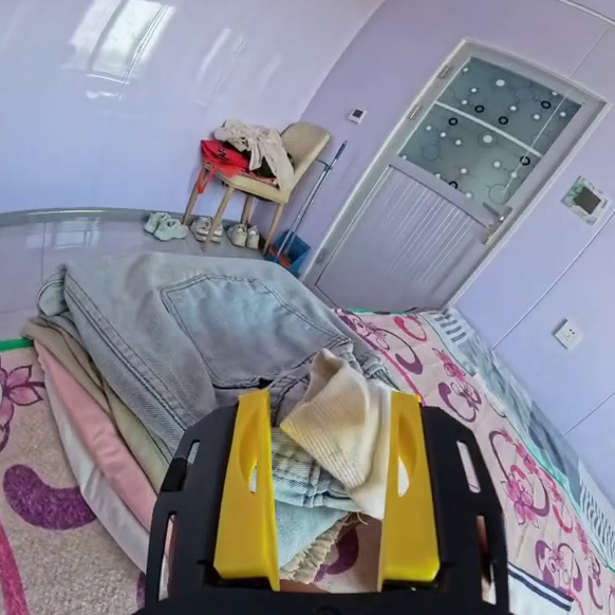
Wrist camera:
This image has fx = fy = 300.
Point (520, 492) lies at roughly 44.7 cm from the camera.
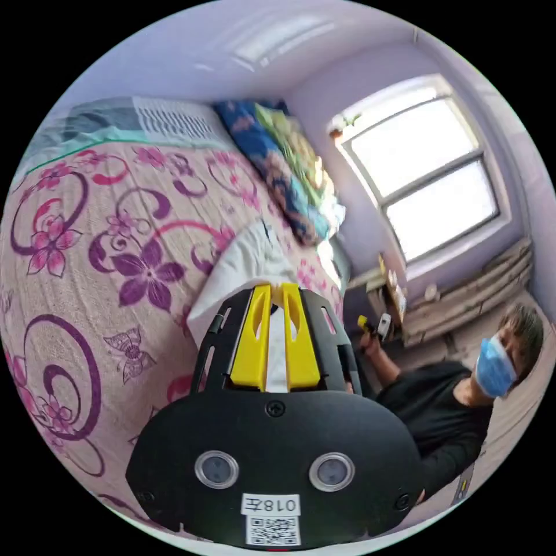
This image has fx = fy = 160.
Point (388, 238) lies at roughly 112.7 cm from the camera.
